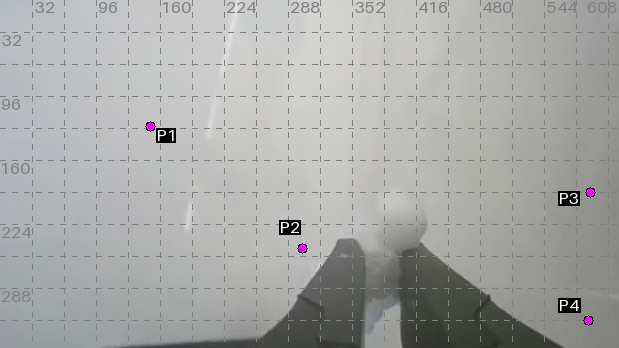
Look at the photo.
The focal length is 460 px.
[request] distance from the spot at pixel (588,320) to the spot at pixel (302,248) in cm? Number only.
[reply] 19.1
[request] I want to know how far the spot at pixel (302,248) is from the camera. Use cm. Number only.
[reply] 27.5
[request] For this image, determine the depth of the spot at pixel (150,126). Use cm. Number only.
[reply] 29.0
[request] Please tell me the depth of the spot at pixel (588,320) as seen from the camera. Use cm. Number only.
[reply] 28.0
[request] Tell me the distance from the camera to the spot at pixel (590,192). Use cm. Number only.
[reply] 31.3
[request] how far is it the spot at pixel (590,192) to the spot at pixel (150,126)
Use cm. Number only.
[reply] 30.3
